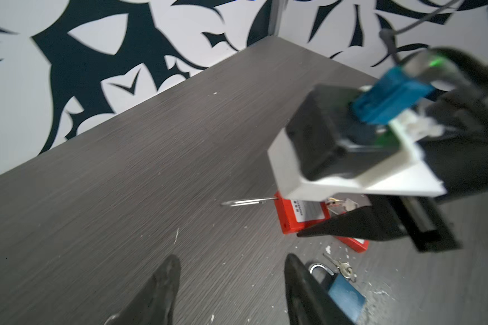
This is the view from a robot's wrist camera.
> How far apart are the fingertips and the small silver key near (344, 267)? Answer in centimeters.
Approx. 26.9 cm.
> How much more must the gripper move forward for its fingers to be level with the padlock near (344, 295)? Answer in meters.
Approx. 0.082 m.
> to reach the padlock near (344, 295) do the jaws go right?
Yes.
